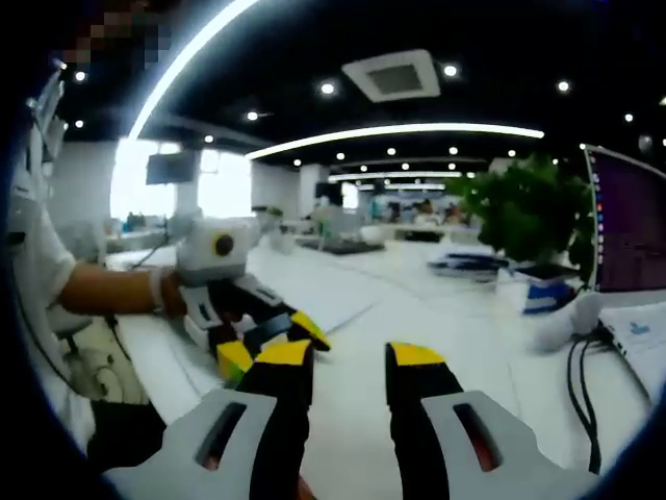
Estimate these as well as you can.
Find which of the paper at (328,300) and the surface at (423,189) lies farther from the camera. The surface at (423,189)
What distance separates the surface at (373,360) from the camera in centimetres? 18.8 cm
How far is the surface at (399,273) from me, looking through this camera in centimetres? 51.4 cm
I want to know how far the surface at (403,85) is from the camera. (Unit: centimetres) 224.7 cm
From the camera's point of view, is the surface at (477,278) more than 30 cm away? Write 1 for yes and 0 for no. 1
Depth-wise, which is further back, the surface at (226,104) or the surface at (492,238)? The surface at (226,104)
